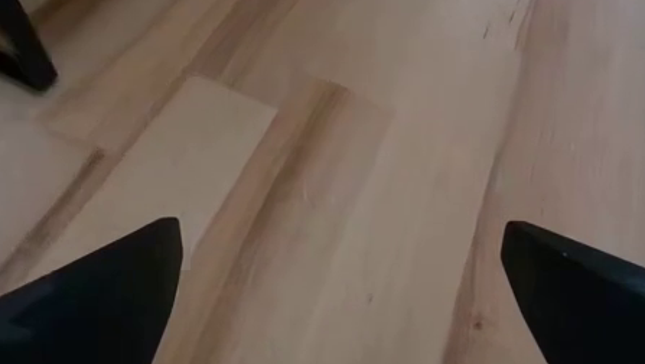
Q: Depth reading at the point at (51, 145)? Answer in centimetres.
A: approx. 17.6 cm
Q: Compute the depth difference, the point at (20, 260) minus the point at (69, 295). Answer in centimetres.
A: approx. 8.9 cm
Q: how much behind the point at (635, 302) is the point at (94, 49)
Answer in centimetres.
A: approx. 12.6 cm
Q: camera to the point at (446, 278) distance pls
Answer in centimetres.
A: approx. 17.5 cm
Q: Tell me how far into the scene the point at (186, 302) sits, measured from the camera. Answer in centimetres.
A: approx. 15.7 cm
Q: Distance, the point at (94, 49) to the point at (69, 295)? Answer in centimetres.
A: approx. 16.6 cm
